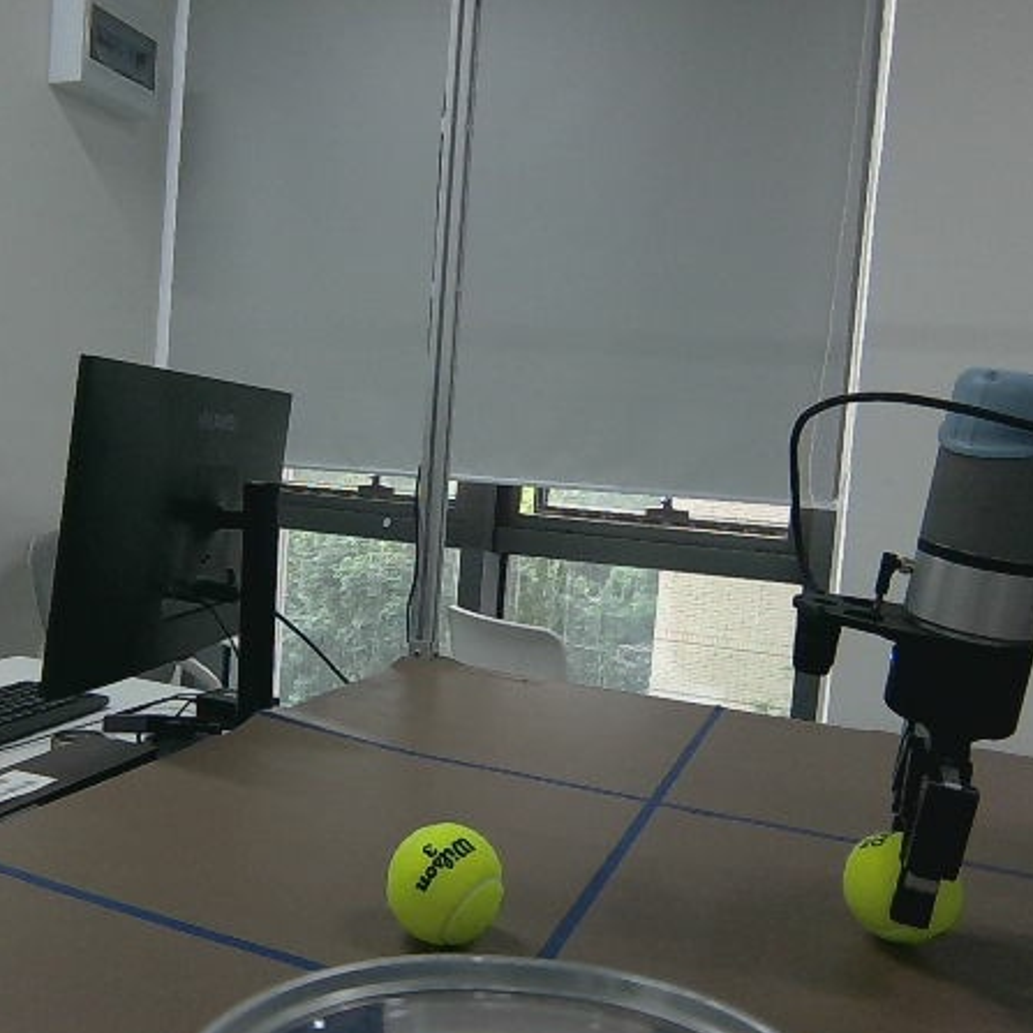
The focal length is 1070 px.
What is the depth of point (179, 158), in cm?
285.2
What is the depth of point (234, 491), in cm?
128.8
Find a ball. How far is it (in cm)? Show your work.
Pixel: (447, 893)
Edges: (387, 883), (502, 883)
Size in the image = 502 − 387 = 115 px
Real size ≈ 6.7 cm
Depth = focal length × real size ÷ size in the image = 1070 × 6.7 ÷ 115 = 62.3 cm
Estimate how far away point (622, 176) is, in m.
2.454
